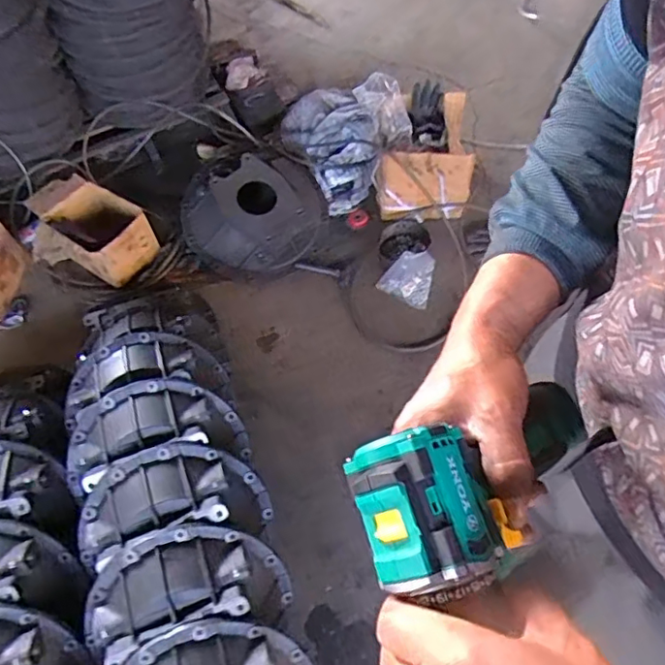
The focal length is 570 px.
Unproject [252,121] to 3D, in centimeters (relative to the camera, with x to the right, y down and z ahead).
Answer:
(-27.2, -71.6, 192.9)

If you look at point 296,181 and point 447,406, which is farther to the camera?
point 296,181

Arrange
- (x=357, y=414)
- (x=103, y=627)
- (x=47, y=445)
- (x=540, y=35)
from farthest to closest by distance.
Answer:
1. (x=540, y=35)
2. (x=357, y=414)
3. (x=47, y=445)
4. (x=103, y=627)

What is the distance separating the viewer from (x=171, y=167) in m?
2.00

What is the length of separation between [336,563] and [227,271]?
874 mm

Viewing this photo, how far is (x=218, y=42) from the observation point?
2.13m

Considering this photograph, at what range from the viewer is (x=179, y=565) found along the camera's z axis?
40.65 inches

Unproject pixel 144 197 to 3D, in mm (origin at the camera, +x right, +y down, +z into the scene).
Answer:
(-650, -469, 1970)

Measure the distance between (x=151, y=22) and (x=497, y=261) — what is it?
5.532 feet

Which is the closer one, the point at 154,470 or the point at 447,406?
the point at 447,406

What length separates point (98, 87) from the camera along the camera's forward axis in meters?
1.76

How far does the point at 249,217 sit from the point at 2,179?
2.684 feet

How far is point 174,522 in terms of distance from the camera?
42.45 inches

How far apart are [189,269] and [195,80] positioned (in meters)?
0.73

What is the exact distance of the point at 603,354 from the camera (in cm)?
31.4

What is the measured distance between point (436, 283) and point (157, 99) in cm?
109.6

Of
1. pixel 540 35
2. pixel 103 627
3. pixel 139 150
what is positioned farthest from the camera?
pixel 540 35

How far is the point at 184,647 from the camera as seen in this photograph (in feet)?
3.20

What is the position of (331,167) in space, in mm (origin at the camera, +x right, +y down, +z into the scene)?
(-5, -523, 1799)

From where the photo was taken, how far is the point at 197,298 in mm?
1633

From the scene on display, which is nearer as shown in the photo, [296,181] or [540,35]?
[296,181]

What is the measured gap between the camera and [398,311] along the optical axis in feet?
5.29

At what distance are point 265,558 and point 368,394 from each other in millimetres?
528
